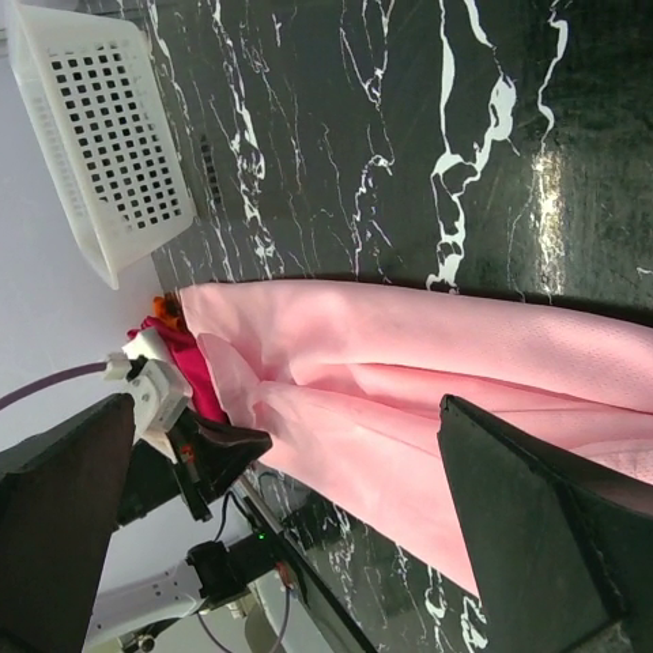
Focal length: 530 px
**Question:** Direction check: does moving the pink cloth seen at column 338, row 395 to the basket seen at column 82, row 67 mean going left or right in the image?
A: right
B: left
**Answer:** B

**Question:** If someone slid the basket seen at column 82, row 67 over to the pink cloth seen at column 338, row 395, would it travel up or down in the frame?
A: up
B: down
**Answer:** B

